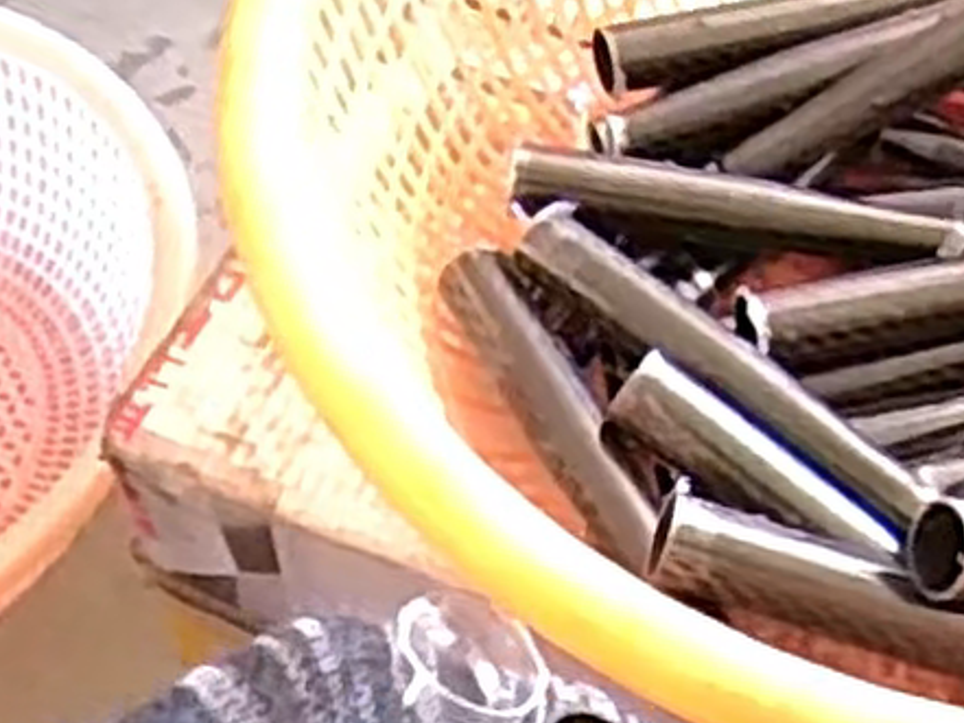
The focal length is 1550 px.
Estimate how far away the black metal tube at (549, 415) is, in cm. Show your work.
Endpoints: (461, 255), (650, 569)
Actual size: about 10.4 cm
Apparent size = sqrt((650 - 461)^2 + (569 - 255)^2) = 366 px
Depth = focal length * actual size / apparent size = 1550 * 10.4 / 366 = 44.0 cm
